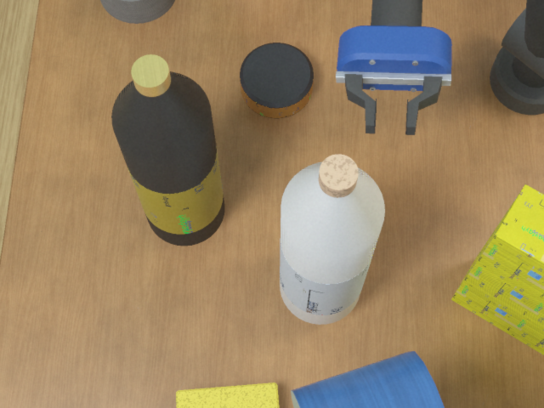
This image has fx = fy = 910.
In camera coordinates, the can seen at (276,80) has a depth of 104.1 cm.
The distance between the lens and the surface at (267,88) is 103.7 cm.
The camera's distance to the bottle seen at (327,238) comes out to 74.3 cm.
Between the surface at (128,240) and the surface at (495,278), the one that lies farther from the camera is the surface at (128,240).
